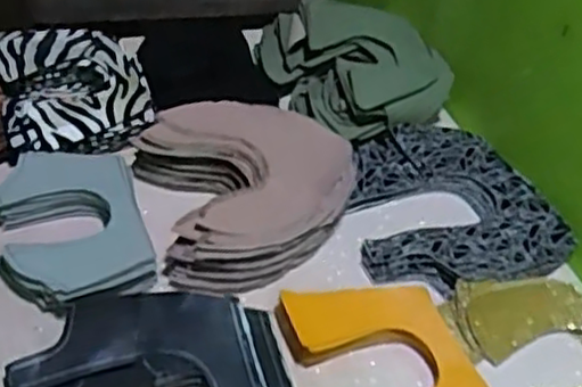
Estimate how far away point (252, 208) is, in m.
0.686
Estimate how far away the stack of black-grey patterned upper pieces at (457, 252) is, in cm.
73.9
